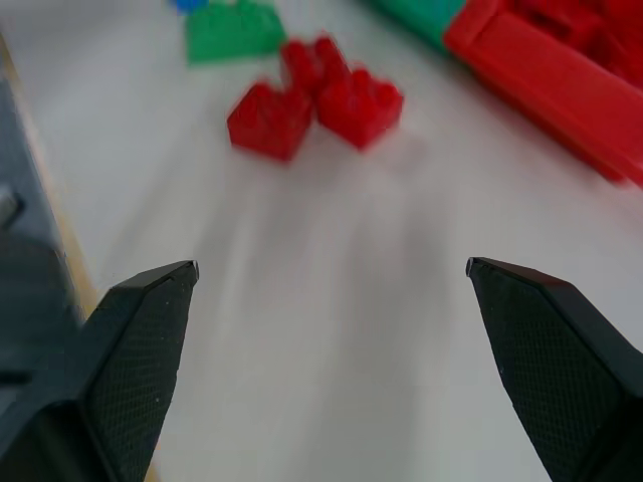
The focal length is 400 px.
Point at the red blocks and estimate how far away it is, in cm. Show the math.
Location: (270, 119)
Opposite edges: (236, 105), (306, 129)
Size in the image = √((306 − 236)² + (129 − 105)²) = 74 px
Physical size ≈ 3.5 cm
Depth = focal length × physical size ÷ size in the image = 400 × 3.5 ÷ 74 = 18.9 cm
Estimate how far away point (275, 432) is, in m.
0.128
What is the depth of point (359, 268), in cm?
16.2
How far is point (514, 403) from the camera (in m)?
0.082
